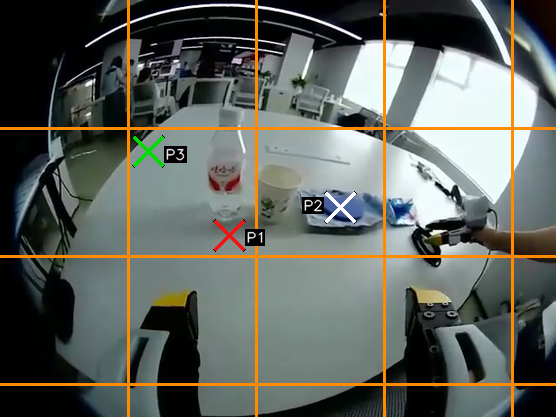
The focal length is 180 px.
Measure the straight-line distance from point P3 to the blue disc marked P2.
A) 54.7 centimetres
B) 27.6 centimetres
A) 54.7 centimetres
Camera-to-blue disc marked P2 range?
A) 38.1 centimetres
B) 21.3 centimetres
A) 38.1 centimetres
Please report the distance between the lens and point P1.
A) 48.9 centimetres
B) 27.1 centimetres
B) 27.1 centimetres
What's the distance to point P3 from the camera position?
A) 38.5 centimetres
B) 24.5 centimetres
A) 38.5 centimetres
